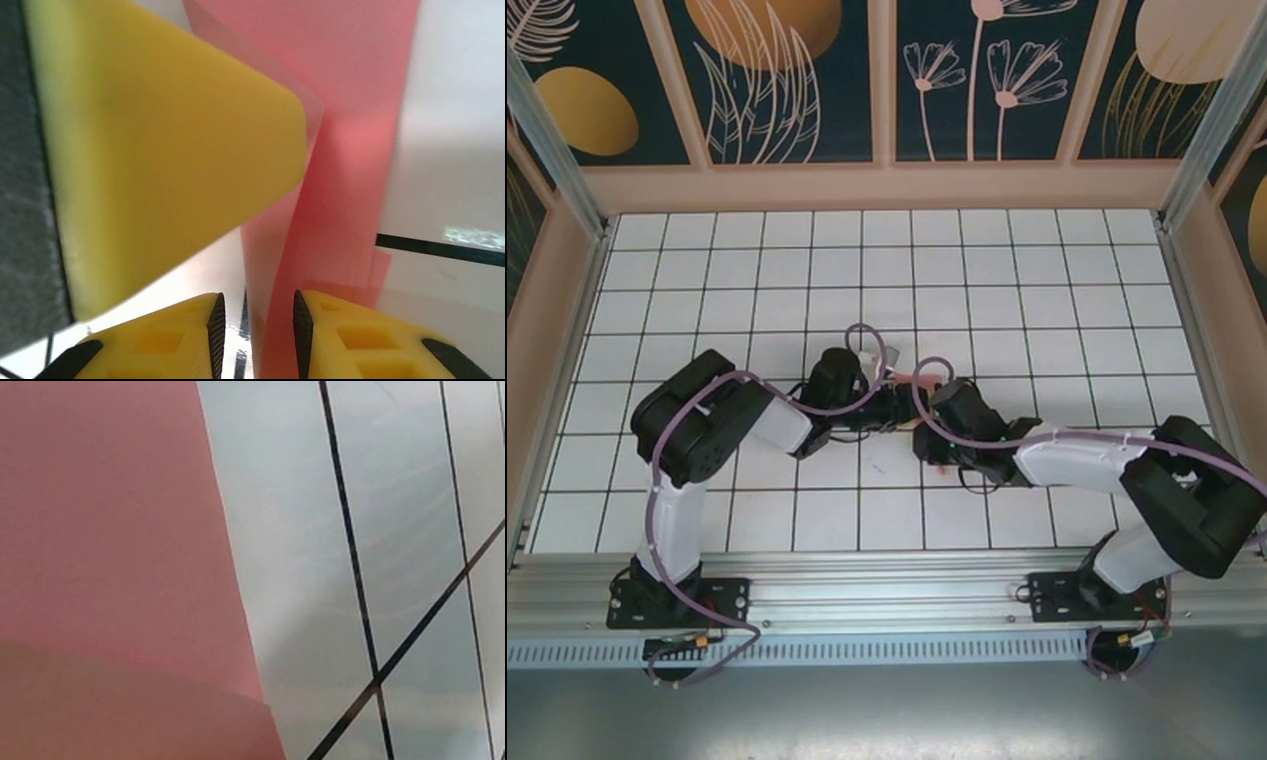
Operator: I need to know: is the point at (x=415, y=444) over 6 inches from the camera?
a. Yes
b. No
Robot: a
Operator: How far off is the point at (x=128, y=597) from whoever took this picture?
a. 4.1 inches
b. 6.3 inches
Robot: a
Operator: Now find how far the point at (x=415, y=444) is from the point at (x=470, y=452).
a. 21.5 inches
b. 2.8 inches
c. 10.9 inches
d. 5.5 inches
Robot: b
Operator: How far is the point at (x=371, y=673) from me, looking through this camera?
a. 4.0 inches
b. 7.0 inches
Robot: b
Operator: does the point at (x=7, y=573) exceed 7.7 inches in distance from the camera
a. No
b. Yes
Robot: a
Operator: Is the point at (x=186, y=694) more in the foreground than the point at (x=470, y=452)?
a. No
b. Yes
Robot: b
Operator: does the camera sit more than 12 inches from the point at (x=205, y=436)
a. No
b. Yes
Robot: a
